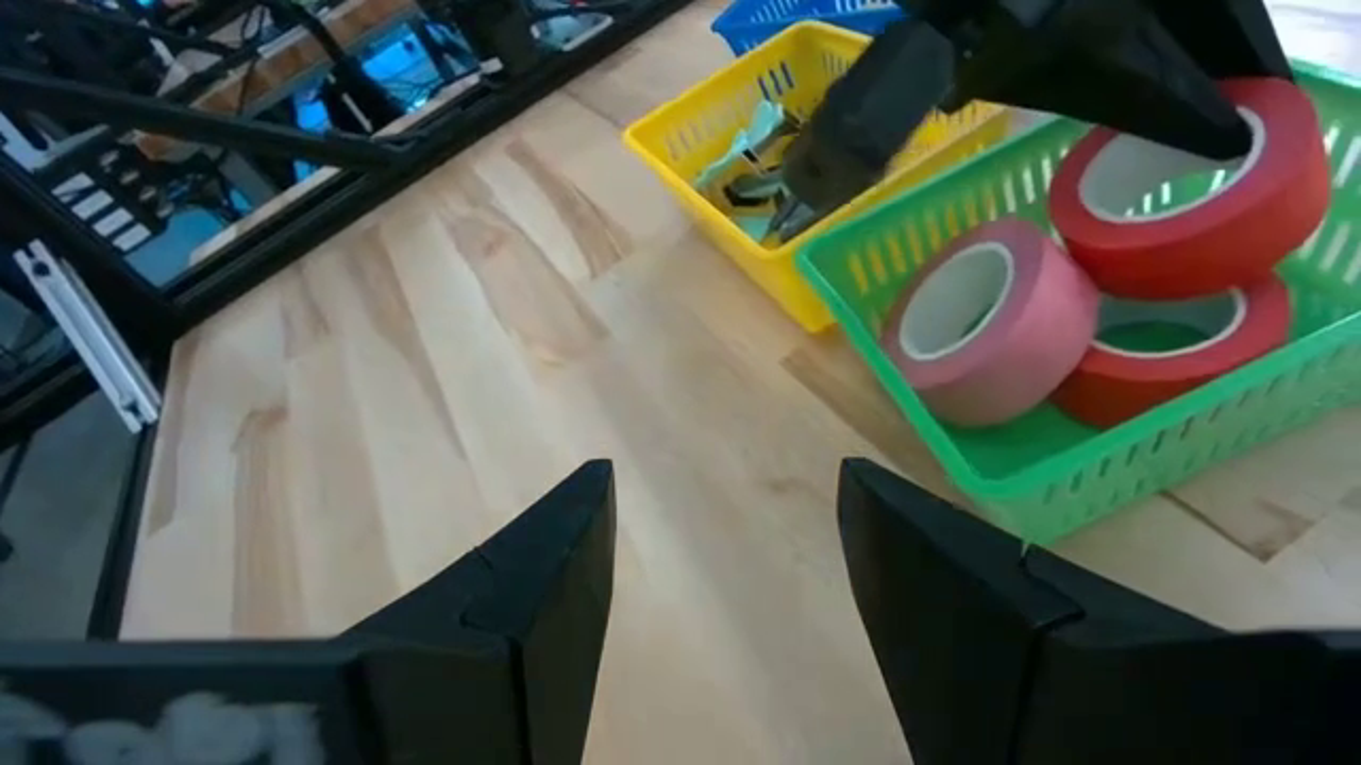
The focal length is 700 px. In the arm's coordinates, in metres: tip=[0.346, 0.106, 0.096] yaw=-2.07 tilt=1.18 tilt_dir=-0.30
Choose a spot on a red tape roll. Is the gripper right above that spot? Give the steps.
Red tape roll: at (1174, 253)
Where the gripper would land: (901, 713)
Offset right in the picture: about 0.102 m
Offset up in the picture: about 0.087 m
Picture right, in the arm's axes = (cos(yaw), sin(yaw)) = (cos(-2.07), sin(-2.07)) = (-0.479, -0.878)
Picture up, in the arm's axes = (-sin(yaw), cos(yaw)) = (0.878, -0.479)
Move = offset right * picture right + offset up * picture up = 0.102 * (-0.479, -0.878) + 0.087 * (0.878, -0.479) = (0.028, -0.131) m
Target = tip + move = (0.346, 0.106) + (0.028, -0.131) = (0.374, -0.025) m
Length of the move = sqrt(0.028^2 + (-0.131)^2) = 0.134 m
Lined up (within 0.02 m)? 0.134 >= 0.02, so no
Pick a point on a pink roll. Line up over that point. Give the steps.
Pink roll: at (989, 326)
Where the gripper would land: (901, 713)
Offset right in the picture: about 0.053 m
Offset up in the picture: about 0.082 m
Picture right, in the arm's axes = (cos(yaw), sin(yaw)) = (cos(-2.07), sin(-2.07)) = (-0.479, -0.878)
Picture up, in the arm's axes = (-sin(yaw), cos(yaw)) = (0.878, -0.479)
Move = offset right * picture right + offset up * picture up = 0.053 * (-0.479, -0.878) + 0.082 * (0.878, -0.479) = (0.047, -0.086) m
Target = tip + move = (0.346, 0.106) + (0.047, -0.086) = (0.393, 0.020) m
Length of the move = sqrt(0.047^2 + (-0.086)^2) = 0.098 m
Already lined up (within 0.02 m)? 0.098 >= 0.02, so no
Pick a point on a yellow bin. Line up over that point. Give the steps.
Yellow bin: at (787, 73)
Where the gripper would land: (901, 713)
Offset right in the picture: about 0.018 m (measured in the arm's xy plane; from this camera angle, the point appears left of the landing spot)
Offset up in the picture: about 0.298 m
Picture right, in the arm's axes = (cos(yaw), sin(yaw)) = (cos(-2.07), sin(-2.07)) = (-0.479, -0.878)
Picture up, in the arm's axes = (-sin(yaw), cos(yaw)) = (0.878, -0.479)
Move = offset right * picture right + offset up * picture up = 0.018 * (-0.479, -0.878) + 0.298 * (0.878, -0.479) = (0.253, -0.159) m
Target = tip + move = (0.346, 0.106) + (0.253, -0.159) = (0.599, -0.053) m
Length of the move = sqrt(0.253^2 + (-0.159)^2) = 0.299 m
Already lined up (within 0.02 m)? 0.299 >= 0.02, so no
